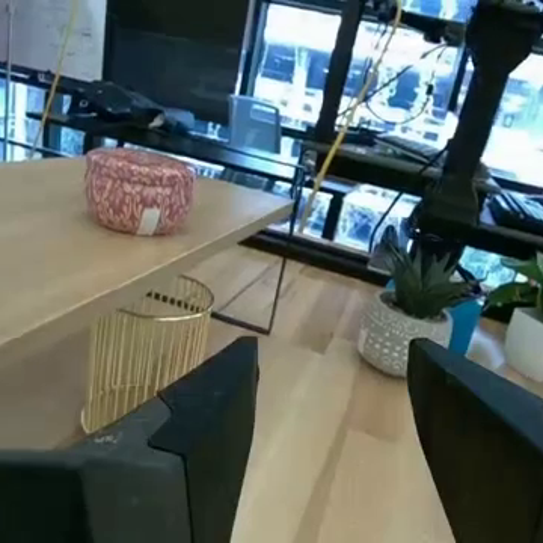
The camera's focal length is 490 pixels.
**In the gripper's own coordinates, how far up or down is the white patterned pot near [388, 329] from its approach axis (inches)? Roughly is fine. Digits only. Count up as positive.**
-6

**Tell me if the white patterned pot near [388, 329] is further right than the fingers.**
Yes

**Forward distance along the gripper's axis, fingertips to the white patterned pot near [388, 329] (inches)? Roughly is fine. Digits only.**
13

